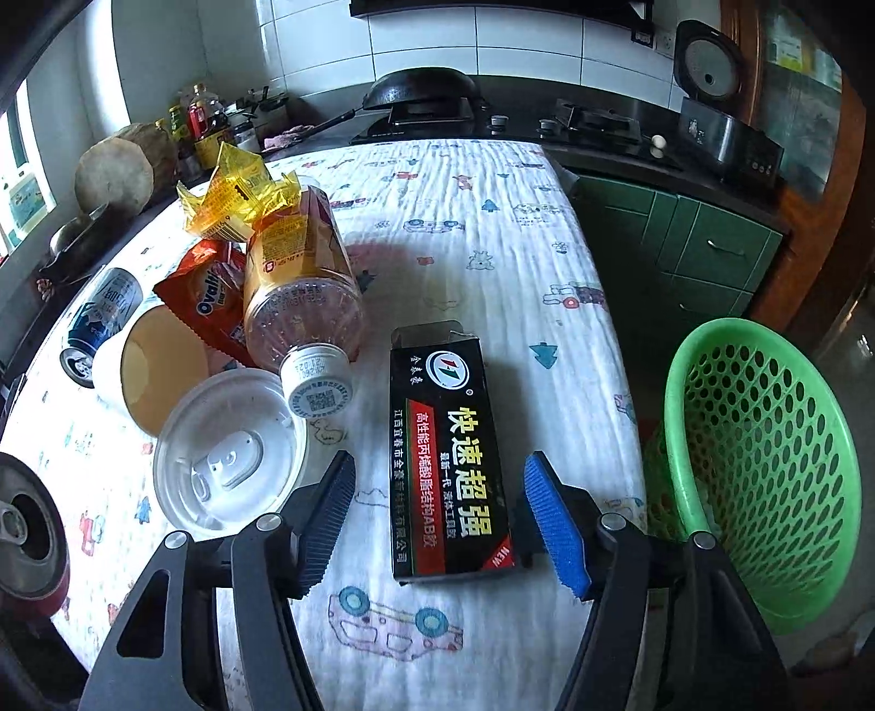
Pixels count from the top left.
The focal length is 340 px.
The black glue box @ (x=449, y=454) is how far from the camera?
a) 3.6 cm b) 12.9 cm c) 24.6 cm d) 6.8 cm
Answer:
b)
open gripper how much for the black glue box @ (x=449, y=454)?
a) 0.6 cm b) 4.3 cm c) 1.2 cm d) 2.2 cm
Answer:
b)
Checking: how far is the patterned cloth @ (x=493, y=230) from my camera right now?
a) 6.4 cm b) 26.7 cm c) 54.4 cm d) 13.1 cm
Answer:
b)
